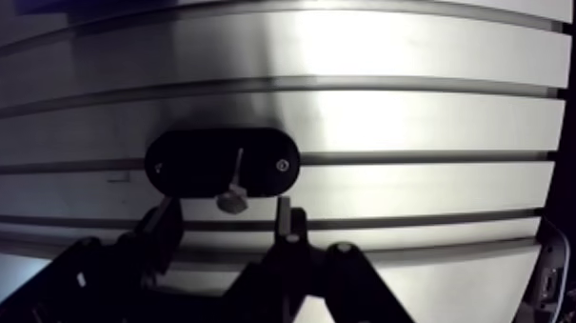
<question>Is the surface at [478, 94] more in the foreground than the surface at [191, 285]?
A. Yes
B. No</question>
<answer>A.</answer>
<question>Along the viewing direction, how far away is the surface at [53, 124]?
A. 473 millimetres
B. 234 millimetres</question>
<answer>B.</answer>
<question>How far does the camera sit from the surface at [19, 9]?
A. 137 millimetres
B. 271 millimetres
C. 70 millimetres
D. 536 millimetres</question>
<answer>A.</answer>
<question>Quick sanity check: the surface at [122, 151] more than 300 millimetres out from the camera?
A. No
B. Yes</question>
<answer>A.</answer>
<question>Quick one: depth of the surface at [268, 242]?
A. 179 millimetres
B. 122 millimetres
C. 265 millimetres
D. 82 millimetres</question>
<answer>C.</answer>
<question>How much distance separates the camera from the surface at [113, 141]?
A. 57 millimetres
B. 238 millimetres
C. 117 millimetres</question>
<answer>B.</answer>
<question>The surface at [53, 124] is how far from the surface at [113, 141]?
A. 56 millimetres
B. 37 millimetres</question>
<answer>A.</answer>
